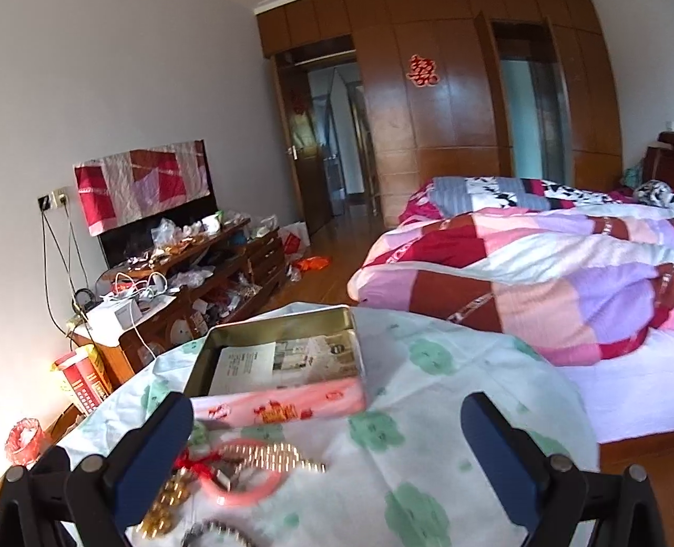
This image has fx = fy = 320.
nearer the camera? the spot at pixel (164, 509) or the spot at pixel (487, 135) the spot at pixel (164, 509)
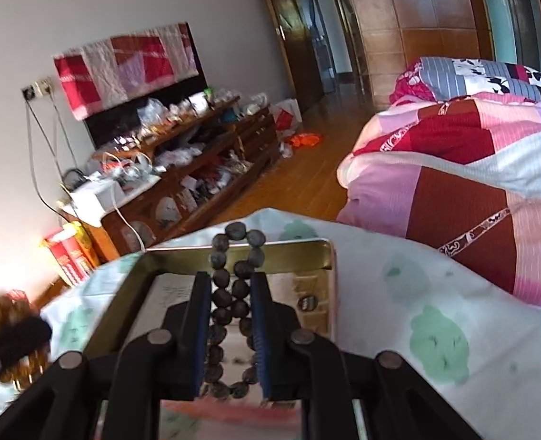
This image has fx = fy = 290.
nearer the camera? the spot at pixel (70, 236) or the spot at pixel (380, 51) the spot at pixel (70, 236)
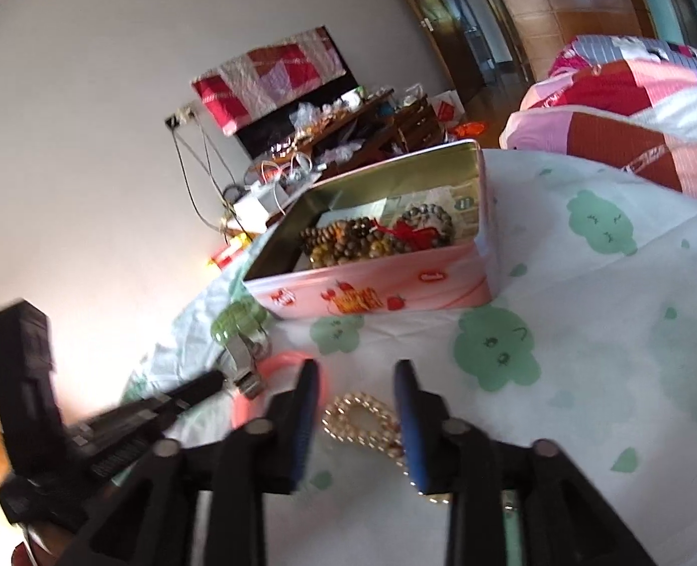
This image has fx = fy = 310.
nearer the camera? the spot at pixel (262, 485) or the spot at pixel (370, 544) the spot at pixel (262, 485)
